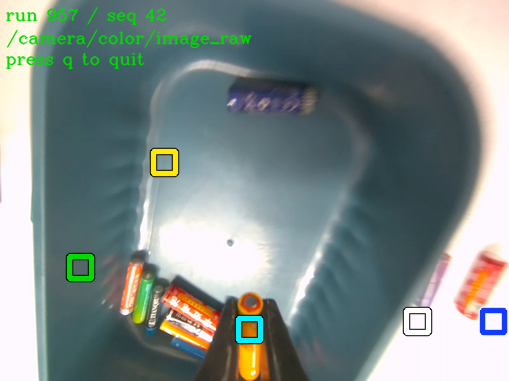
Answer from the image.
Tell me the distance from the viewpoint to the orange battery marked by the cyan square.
Somewhere near 8.3 centimetres.

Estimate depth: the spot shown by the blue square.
Estimated at 18.5 centimetres.

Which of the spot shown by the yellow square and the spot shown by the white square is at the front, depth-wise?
The spot shown by the yellow square is nearer the lens.

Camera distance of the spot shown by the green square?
It's roughly 11.7 centimetres from the lens.

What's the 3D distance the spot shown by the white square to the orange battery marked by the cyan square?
Roughly 17.8 centimetres.

